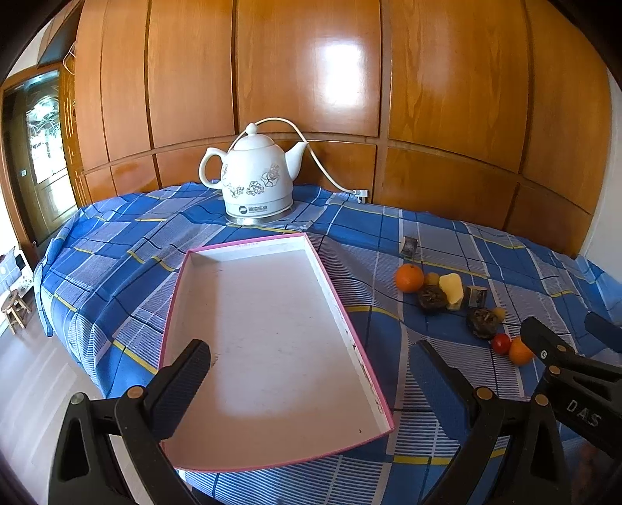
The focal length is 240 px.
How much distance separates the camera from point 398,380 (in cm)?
19.5

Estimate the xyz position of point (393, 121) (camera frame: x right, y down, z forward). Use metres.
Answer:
(0.191, -0.340, 0.441)

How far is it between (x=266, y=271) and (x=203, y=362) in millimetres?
245

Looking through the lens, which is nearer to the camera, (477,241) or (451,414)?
(451,414)

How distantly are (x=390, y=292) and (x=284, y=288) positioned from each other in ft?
0.461

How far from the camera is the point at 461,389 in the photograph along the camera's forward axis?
0.063m

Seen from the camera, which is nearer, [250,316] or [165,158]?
[250,316]

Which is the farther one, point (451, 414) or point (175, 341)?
point (175, 341)

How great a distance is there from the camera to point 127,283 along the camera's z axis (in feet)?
0.923

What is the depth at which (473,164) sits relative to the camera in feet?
1.413

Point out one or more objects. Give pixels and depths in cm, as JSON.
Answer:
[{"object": "white kettle", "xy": [256, 187], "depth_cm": 41.4}]

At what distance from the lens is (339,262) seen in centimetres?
34.1

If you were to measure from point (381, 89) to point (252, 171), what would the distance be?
0.348 metres

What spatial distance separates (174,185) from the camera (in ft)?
2.362

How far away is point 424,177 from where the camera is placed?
0.497 metres

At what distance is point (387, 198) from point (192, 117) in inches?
24.24

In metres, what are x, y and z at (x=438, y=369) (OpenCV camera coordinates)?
(0.050, 0.038, 0.076)

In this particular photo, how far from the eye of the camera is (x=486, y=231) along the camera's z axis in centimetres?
46.5
